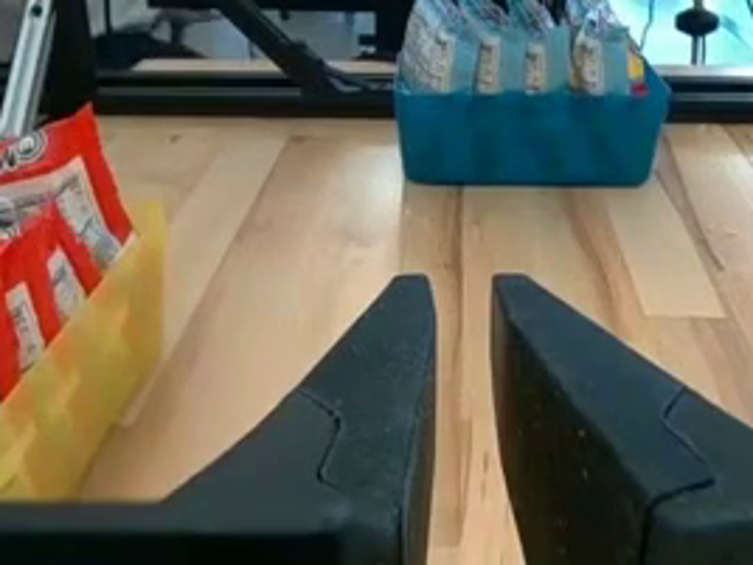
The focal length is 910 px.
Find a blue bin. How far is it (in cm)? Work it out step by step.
Location: (568, 136)
Edge pixels: (397, 126), (661, 126)
Size in pixels = 661 - 397 = 264 px
Actual size ≈ 17.3 cm
Distance from the camera = focal length · actual size / size in pixels = 910 · 17.3 / 264 = 59.6 cm
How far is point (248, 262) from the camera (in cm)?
51.5
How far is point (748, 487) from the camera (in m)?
0.059
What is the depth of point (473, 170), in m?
0.618
